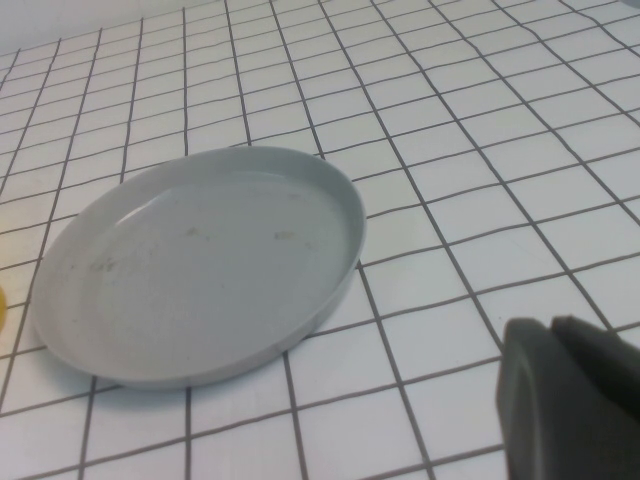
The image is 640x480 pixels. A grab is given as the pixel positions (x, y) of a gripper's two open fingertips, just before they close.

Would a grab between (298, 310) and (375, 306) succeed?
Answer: No

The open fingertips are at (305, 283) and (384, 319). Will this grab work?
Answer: Yes

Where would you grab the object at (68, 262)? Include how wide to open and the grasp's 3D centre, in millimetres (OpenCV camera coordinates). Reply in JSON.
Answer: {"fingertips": [[325, 264], [378, 278]], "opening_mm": 33, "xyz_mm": [18, 10, 327]}

